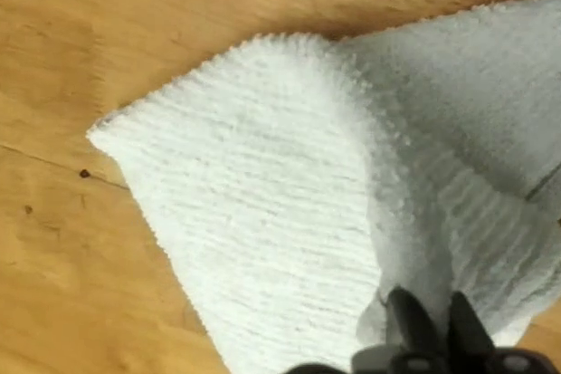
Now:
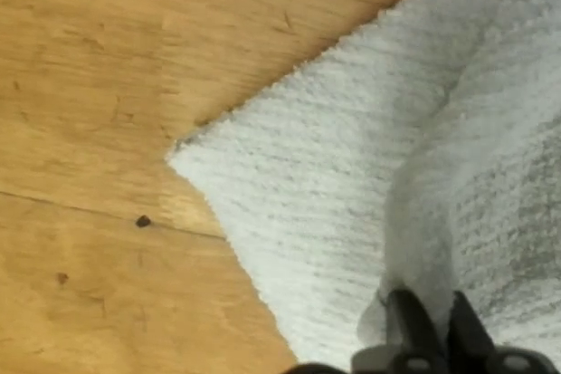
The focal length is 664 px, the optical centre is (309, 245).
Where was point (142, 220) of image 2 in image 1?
[83, 172]
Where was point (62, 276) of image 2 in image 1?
[28, 208]
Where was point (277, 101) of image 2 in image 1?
[170, 97]
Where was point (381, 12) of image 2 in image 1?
[247, 37]
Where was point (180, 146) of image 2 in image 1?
[103, 122]
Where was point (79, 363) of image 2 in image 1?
[41, 275]
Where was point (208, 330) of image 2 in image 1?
[133, 261]
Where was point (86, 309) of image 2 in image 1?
[45, 235]
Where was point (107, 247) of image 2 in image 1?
[59, 190]
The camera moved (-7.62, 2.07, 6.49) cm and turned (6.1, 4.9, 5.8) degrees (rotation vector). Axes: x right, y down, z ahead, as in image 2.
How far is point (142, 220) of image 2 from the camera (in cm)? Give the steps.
Match in image 1: (83, 172)
Lens distortion: small
With the camera's turn undone = (83, 172) rotated by (-6.1, -4.9, -5.8) degrees = (16, 268)
Shift in x = 16 - 142 = -126 px
Pixels from centre = 16 - 309 = -293 px
Depth = (focal length * move right - pixels from centre * move ahead) / shift = (664 * (-7.62) - (-293) * 6.49) / (-126) = (-5059.68 - (-1901.57)) / (-126) = -3158.11 / (-126) = 25.1 cm
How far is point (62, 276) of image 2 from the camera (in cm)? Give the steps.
Match in image 1: (28, 208)
Lens distortion: small
With the camera's turn undone = (28, 208) rotated by (-6.1, -4.9, -5.8) degrees = (-41, 311)
Shift in x = -41 - 62 = -103 px
Pixels from centre = -41 - 309 = -350 px
Depth = (focal length * move right - pixels from centre * move ahead) / shift = (664 * (-7.62) - (-350) * 6.49) / (-103) = (-5059.68 - (-2271.5)) / (-103) = -2788.18 / (-103) = 27.1 cm
